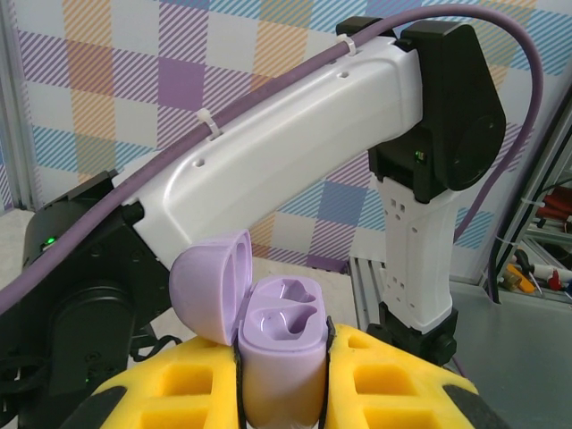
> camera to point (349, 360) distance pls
7.3 centimetres
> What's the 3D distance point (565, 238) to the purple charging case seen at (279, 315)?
130.8 centimetres
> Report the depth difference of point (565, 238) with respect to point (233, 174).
88.4 centimetres
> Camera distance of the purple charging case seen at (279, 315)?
8.6 centimetres
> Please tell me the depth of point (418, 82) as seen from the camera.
20.5 centimetres
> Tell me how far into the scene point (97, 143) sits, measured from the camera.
72.8 centimetres
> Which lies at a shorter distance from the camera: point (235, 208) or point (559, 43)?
point (235, 208)
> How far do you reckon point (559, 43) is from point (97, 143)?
87.4 centimetres
